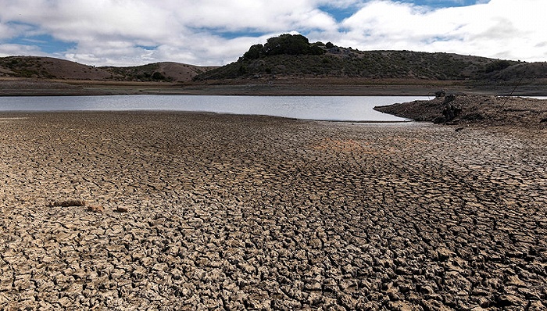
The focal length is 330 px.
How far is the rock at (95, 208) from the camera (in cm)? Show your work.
Edge pixels: (87, 208), (104, 209)
True size: about 30.4 cm
Size in the image = sqrt((104 - 87)^2 + (209 - 208)^2) = 17 px
Depth = focal length * true size / size in the image = 330 * 30.4 / 17 = 590.1 cm
